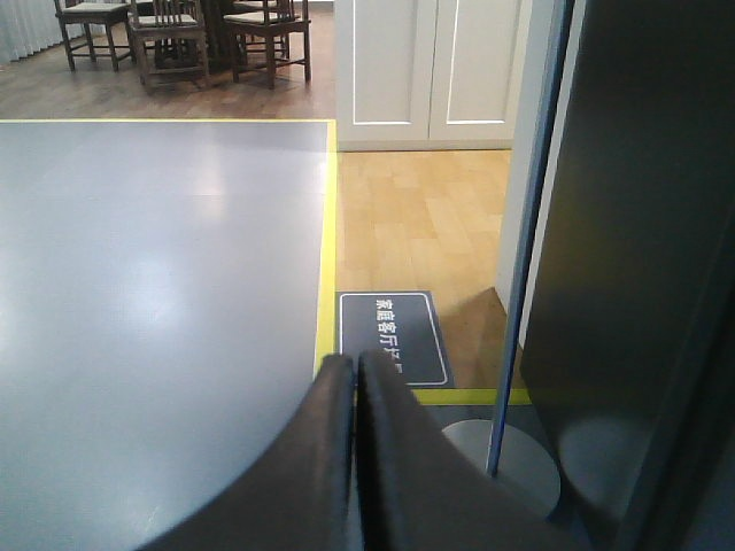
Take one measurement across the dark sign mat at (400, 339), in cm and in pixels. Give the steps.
Physical size ~ 28.6 cm
Endpoints: (338, 341), (441, 339)
Size in pixels = sqrt((441 - 338)**2 + (341 - 339)**2) = 103 px
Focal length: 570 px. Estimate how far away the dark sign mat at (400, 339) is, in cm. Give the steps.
Distance = focal length * physical size / size in pixels = 570 * 28.6 / 103 = 158.3 cm
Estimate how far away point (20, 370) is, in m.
1.475
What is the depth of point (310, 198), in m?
2.395
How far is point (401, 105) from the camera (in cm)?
283.6
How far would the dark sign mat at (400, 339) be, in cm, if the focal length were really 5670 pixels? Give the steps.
Distance = focal length * physical size / size in pixels = 5670 * 28.6 / 103 = 1574.4 cm
